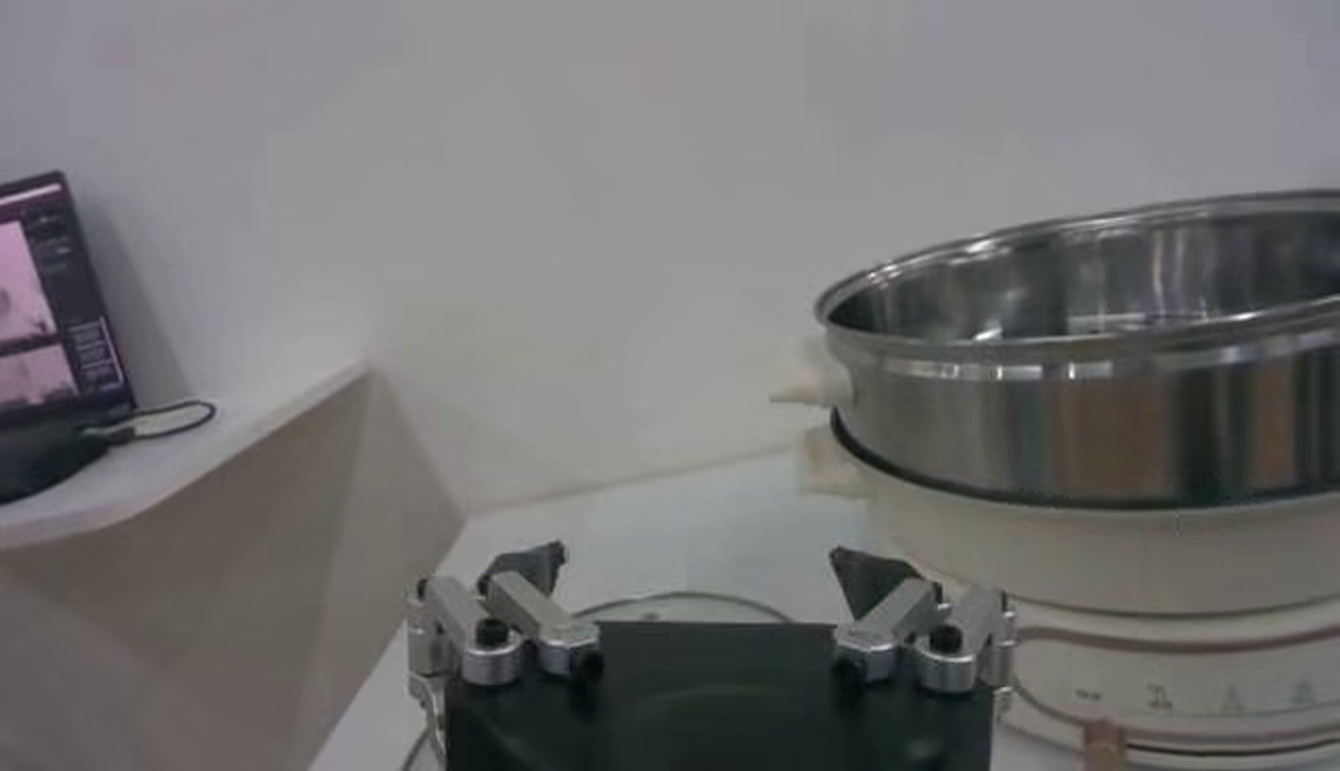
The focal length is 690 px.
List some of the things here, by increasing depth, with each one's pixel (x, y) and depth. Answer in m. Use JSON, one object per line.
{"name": "stainless steel steamer pot", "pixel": [1177, 353], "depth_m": 0.251}
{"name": "white electric cooker", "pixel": [1211, 642], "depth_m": 0.288}
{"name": "black laptop", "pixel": [61, 367], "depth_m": 0.724}

